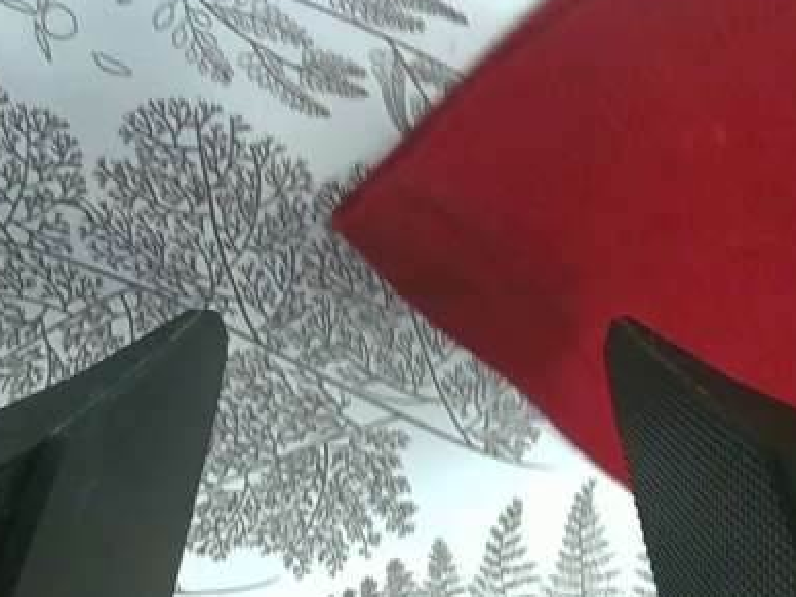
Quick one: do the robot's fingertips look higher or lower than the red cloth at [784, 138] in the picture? The robot's fingertips are lower in the picture.
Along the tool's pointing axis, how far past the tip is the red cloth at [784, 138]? Something like 3.1 centimetres.
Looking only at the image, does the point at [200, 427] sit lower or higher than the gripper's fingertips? In the image, the point at [200, 427] appears lower than the gripper's fingertips.
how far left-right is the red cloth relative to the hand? Roughly 7.2 centimetres to the right for the red cloth.
